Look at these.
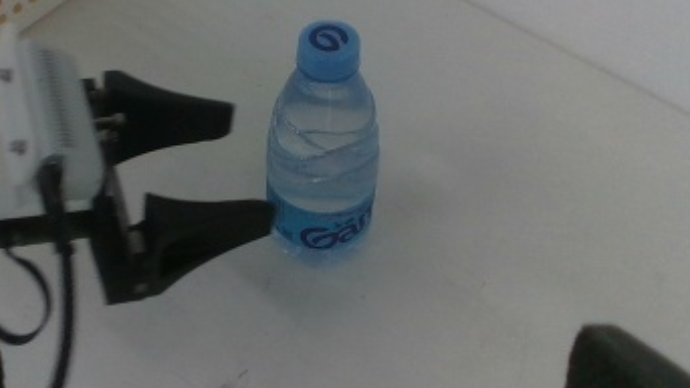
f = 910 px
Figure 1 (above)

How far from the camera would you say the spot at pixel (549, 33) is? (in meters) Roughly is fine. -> About 0.70 m
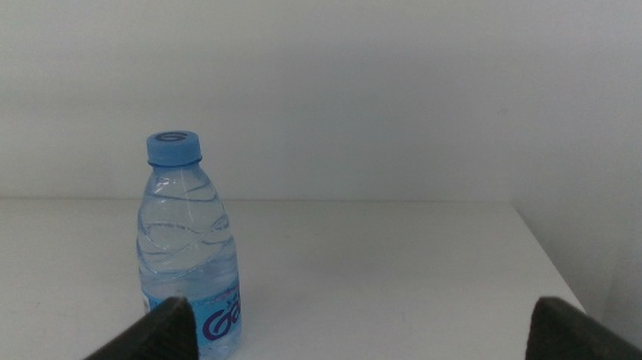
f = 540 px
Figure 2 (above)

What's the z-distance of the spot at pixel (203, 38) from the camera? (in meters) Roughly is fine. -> About 0.58 m
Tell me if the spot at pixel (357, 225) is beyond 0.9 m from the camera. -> No
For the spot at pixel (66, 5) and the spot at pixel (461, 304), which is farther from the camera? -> The spot at pixel (66, 5)
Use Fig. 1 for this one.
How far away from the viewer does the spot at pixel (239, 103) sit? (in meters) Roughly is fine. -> About 0.64 m
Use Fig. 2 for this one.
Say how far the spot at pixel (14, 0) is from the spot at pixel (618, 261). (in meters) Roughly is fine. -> About 0.74 m
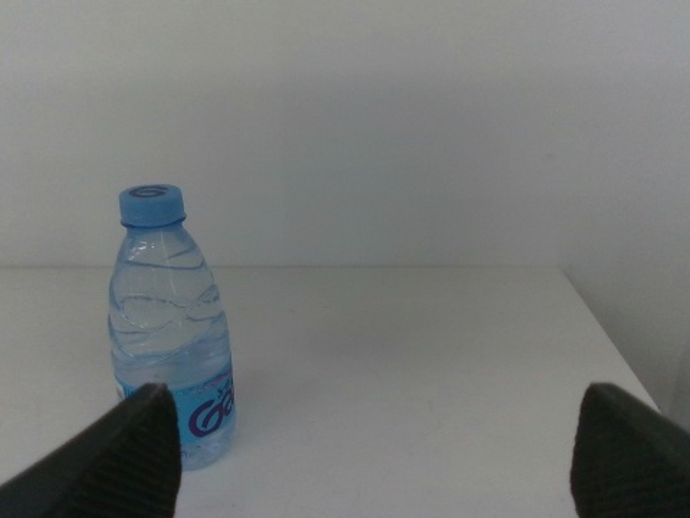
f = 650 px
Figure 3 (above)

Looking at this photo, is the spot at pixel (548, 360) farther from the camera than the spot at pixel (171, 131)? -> No
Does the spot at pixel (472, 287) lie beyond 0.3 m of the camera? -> Yes
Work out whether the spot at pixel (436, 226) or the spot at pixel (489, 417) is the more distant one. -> The spot at pixel (436, 226)
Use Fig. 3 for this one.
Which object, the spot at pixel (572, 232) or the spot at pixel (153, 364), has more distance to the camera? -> The spot at pixel (572, 232)
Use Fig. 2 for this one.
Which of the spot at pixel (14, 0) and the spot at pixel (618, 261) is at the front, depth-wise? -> The spot at pixel (14, 0)
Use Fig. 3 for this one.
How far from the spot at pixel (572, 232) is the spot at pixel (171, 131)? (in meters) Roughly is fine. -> About 0.39 m
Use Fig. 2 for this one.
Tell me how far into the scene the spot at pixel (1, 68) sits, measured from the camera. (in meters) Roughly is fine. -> About 0.59 m
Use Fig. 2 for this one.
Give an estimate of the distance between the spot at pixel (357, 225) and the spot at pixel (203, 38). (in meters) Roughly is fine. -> About 0.26 m
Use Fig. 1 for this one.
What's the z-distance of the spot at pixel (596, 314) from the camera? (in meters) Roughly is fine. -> About 0.56 m
